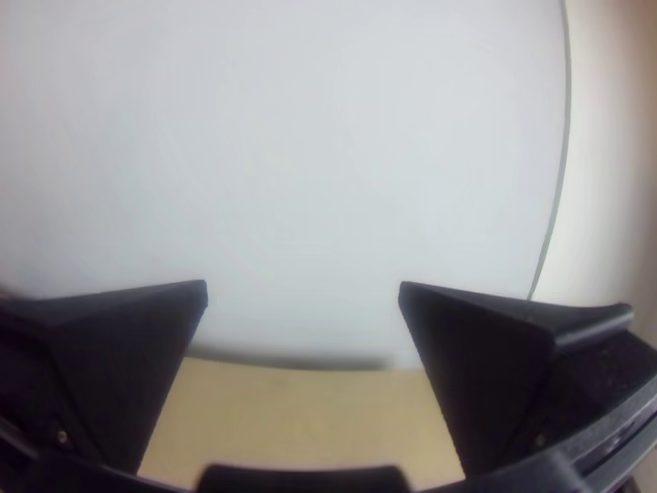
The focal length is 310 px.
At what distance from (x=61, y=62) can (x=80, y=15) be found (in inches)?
4.53

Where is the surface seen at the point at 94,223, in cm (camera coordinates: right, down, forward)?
(-50.6, -3.6, 54.3)

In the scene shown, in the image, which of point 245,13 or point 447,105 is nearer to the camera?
point 245,13

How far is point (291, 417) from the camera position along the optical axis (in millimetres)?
459

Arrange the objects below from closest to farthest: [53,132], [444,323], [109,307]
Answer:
1. [109,307]
2. [444,323]
3. [53,132]

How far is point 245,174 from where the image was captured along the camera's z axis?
1.740 feet

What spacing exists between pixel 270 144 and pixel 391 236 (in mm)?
280

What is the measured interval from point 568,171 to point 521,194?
16.4cm

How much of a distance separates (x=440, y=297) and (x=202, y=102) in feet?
1.751

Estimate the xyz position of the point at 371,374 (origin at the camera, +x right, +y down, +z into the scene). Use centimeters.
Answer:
(8.6, 25.0, 57.0)

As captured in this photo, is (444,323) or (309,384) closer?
(444,323)

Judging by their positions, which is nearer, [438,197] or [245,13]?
[245,13]

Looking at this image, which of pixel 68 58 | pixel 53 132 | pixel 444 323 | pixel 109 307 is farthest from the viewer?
pixel 53 132

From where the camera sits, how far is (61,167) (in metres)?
0.488

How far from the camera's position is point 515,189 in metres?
0.576

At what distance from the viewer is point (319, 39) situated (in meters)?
0.450

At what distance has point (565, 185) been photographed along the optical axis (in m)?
0.581

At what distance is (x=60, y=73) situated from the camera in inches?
16.07

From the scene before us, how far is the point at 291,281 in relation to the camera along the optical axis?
2.021 feet

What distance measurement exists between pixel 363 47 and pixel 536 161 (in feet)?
1.430

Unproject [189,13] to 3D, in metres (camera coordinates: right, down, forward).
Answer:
(-0.247, -0.415, 0.406)

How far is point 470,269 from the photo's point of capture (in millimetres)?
637

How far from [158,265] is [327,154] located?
0.411 m
